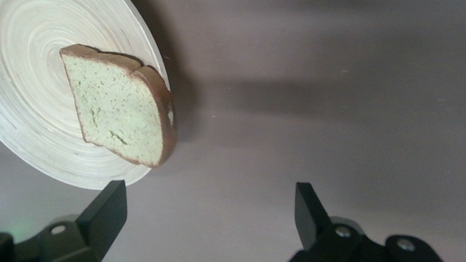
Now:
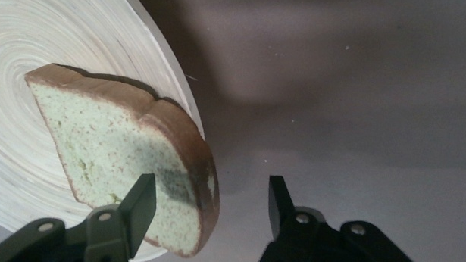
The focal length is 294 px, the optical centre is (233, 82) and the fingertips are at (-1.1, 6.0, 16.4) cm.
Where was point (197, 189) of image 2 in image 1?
[161, 116]
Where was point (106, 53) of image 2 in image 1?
[113, 38]
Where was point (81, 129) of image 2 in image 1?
[94, 85]
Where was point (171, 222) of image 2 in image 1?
[146, 143]
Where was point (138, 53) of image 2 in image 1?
[133, 38]
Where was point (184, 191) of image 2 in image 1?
[154, 119]
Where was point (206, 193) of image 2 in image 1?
[167, 120]
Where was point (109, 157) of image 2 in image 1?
[111, 103]
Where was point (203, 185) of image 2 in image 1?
[165, 115]
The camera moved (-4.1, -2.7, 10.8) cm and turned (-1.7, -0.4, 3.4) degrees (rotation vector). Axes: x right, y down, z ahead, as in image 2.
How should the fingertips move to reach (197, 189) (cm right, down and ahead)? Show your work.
Match in image 1: (161, 116)
Lens distortion: small
Corrected for the turn = (161, 116) rotated by (1.7, 0.4, -3.4) degrees = (165, 111)
Disparity in y = 111 − 189 = -78 px
Pixels from centre = 111 − 82 = 29 px
Depth = (focal length × move down − pixels from centre × move ahead) ÷ disparity = (294 × (-2.7) − 29 × 10.8) ÷ (-78) = (-793.8 − 313.2) ÷ (-78) = -1107 ÷ (-78) = 14.2 cm
Right of the camera = (x − centre x) × depth ÷ focal length = (197 − 233) × 14.2 ÷ 294 = -1.7 cm
Down from the camera = (y − centre y) × depth ÷ focal length = (189 − 82) × 14.2 ÷ 294 = 5.2 cm
Offset = (right, down, depth) − fingertips = (-1.7, 5.2, 14.2) − (-1.1, 6.0, 16.4) = (-0.6, -0.8, -2.2) cm
Between the fingers? maybe
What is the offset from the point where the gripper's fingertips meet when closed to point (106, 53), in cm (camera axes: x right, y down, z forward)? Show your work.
Match in image 1: (113, 38)
Lens distortion: small
Corrected for the turn = (113, 38) rotated by (1.7, 0.4, -3.4) degrees = (112, 36)
Disparity in y = 36 − 53 = -17 px
Pixels from centre = 36 − 82 = -46 px
Depth = (focal length × move down − pixels from centre × move ahead) ÷ disparity = (294 × (-2.7) − (-46) × 10.8) ÷ (-17) = (-793.8 − (-496.8)) ÷ (-17) = -297 ÷ (-17) = 17.5 cm
Right of the camera = (x − centre x) × depth ÷ focal length = (106 − 233) × 17.5 ÷ 294 = -7.6 cm
Down from the camera = (y − centre y) × depth ÷ focal length = (53 − 82) × 17.5 ÷ 294 = -1.7 cm
Offset = (right, down, depth) − fingertips = (-7.6, -1.7, 17.5) − (-1.1, 6.0, 16.4) = (-6.5, -7.7, 1.1) cm
Between the fingers? no
